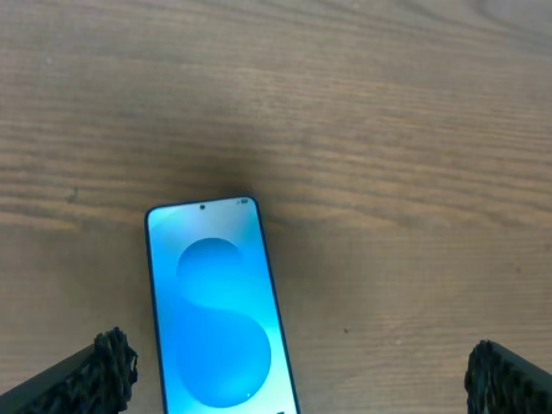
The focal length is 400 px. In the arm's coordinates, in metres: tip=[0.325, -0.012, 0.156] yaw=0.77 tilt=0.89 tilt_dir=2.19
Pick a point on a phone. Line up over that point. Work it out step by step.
Phone: at (227, 381)
Going straight down, the gripper lands at: (247, 383)
Gap right in the picture ≈ -0.012 m
Gap up in the picture ≈ 0.002 m
Picture right, in the arm's axes = (cos(yaw), sin(yaw)) = (cos(0.77), sin(0.77)) = (0.718, 0.696)
Picture up, in the arm's axes = (-sin(yaw), cos(yaw)) = (-0.696, 0.718)
Move = gap right × picture right + gap up × picture up = -0.012 × (0.718, 0.696) + 0.002 × (-0.696, 0.718) = (-0.010, -0.007) m
Goal = tip + move = (0.325, -0.012) + (-0.010, -0.007) = (0.315, -0.019) m
Distance to move = √((-0.010)² + (-0.007)²) = 0.012 m
Lined up to begin with (within 0.02 m)? 0.012 < 0.02, so yes
